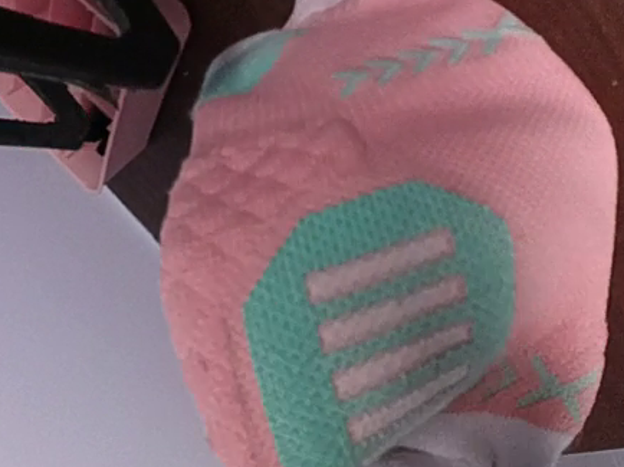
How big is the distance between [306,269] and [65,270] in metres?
0.630

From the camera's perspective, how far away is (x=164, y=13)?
37.7 centimetres

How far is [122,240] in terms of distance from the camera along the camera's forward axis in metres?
0.662

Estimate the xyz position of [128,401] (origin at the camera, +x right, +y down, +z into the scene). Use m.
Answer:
(-0.244, 0.225, 0.590)

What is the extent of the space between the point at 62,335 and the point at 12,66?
0.580 m

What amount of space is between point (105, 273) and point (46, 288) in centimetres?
8.7

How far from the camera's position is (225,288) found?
0.236 feet

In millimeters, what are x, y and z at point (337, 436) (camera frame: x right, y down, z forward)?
(4, 29, 66)

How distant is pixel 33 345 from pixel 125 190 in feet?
0.798

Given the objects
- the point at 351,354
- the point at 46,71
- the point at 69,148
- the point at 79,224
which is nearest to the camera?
the point at 351,354

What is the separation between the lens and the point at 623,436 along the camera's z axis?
412mm

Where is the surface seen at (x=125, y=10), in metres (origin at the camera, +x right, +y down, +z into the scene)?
(-0.043, -0.053, 0.100)

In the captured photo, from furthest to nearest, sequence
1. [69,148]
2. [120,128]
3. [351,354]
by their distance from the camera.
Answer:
[120,128] → [69,148] → [351,354]

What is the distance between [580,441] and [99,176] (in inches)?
23.34

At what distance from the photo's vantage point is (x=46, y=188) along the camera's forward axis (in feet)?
2.043

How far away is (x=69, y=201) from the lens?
63.6 centimetres

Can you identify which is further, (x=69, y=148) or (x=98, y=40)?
(x=69, y=148)

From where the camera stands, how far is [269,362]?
6.7cm

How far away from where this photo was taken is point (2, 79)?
1.583 feet

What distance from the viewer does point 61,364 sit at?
0.559m

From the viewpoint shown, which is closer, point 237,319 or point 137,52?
point 237,319

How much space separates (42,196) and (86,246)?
0.100m

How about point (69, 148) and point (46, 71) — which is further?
point (69, 148)
